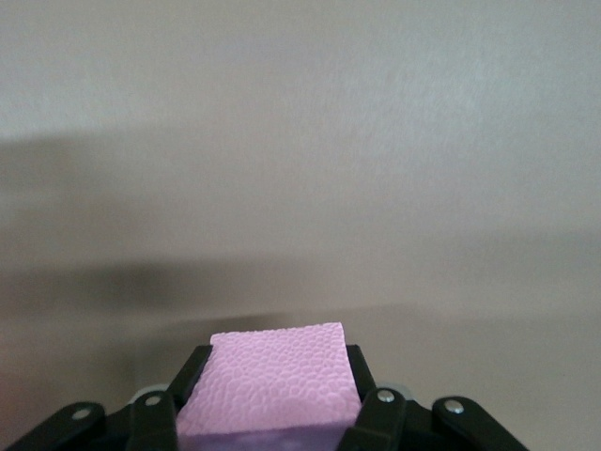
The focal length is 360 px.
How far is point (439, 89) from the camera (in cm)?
22.6
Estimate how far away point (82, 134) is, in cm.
22.6
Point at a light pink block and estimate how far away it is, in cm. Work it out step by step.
Position in the image: (285, 378)
Endpoints: (197, 385), (351, 372)
Apparent size = sqrt((351 - 197)^2 + (385 - 372)^2) = 155 px
Physical size ≈ 5.5 cm
Distance = focal length * physical size / apparent size = 360 * 5.5 / 155 = 12.8 cm
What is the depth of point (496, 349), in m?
0.242
